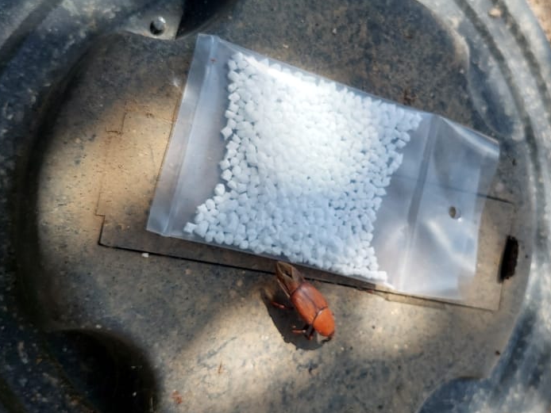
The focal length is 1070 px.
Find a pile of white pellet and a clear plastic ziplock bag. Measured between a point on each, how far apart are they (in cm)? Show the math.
Pile of white pellet: pixel (302, 170), depth ≈ 37.8 cm
Clear plastic ziplock bag: pixel (321, 176), depth ≈ 38.1 cm
Difference in the image plane ≈ 0.7 cm
Depth difference = 38.1 - 37.8 = 0.3 cm
Straight-line distance = √(difference in the image plane² + depth difference²) = √(0.7² + 0.3²) = 0.8 cm
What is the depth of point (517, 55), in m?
0.46
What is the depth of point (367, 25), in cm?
40.0
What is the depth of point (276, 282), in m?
0.37
